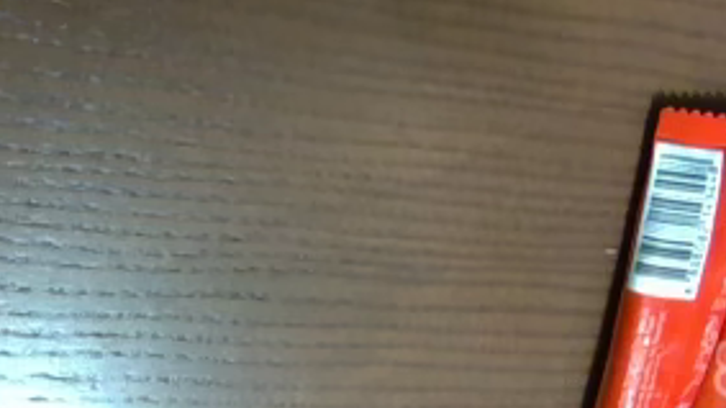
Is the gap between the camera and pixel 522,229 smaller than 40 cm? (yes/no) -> Yes
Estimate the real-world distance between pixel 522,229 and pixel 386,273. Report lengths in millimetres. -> 32
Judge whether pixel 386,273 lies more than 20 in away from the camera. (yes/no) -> No
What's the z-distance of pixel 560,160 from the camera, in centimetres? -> 18.3
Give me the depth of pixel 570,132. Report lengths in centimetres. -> 18.2
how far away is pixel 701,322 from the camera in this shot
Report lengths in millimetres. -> 195
